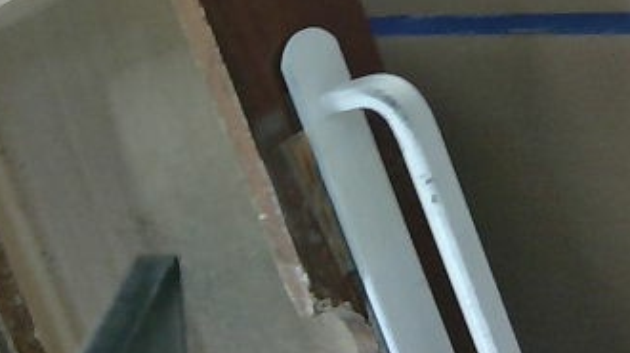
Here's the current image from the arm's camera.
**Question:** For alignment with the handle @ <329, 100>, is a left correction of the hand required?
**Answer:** Yes.

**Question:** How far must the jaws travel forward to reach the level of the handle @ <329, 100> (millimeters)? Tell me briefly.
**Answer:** About 122 mm along the axis.

